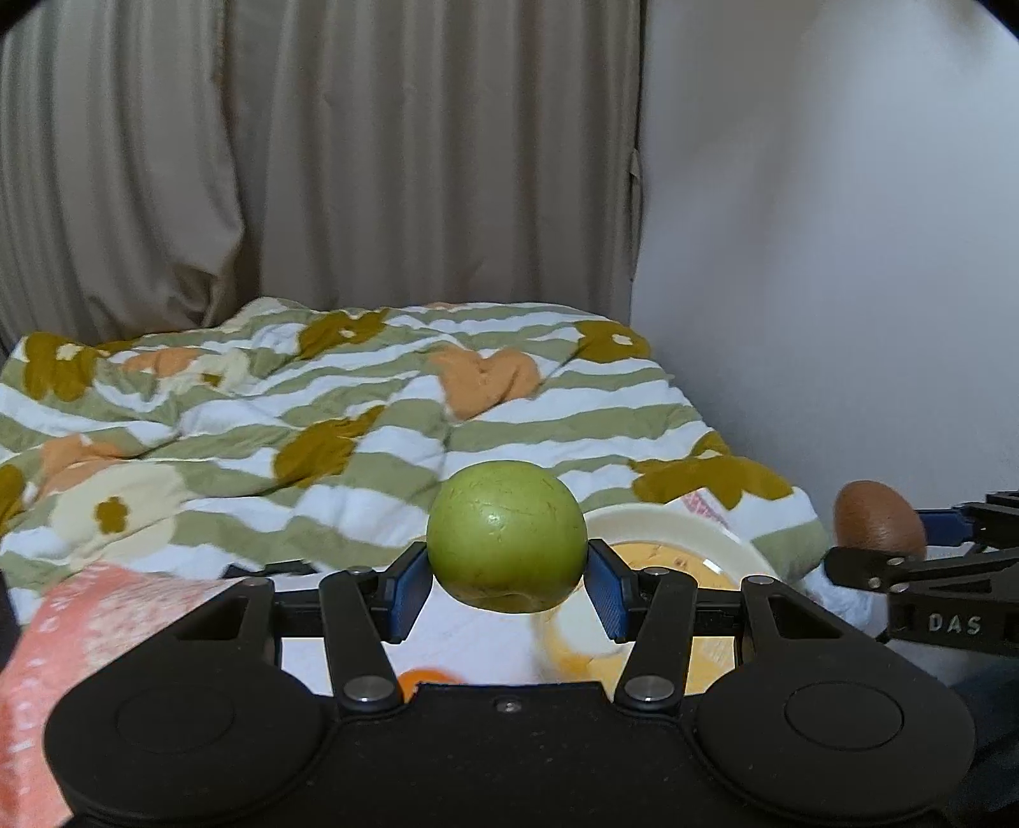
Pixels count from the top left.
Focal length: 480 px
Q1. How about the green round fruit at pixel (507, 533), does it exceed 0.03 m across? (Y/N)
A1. Y.

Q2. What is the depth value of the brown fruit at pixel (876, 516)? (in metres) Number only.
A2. 0.166

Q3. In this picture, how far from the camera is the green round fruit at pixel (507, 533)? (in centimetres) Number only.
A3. 12.5

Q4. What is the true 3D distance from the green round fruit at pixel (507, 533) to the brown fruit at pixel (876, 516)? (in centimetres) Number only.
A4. 17.2

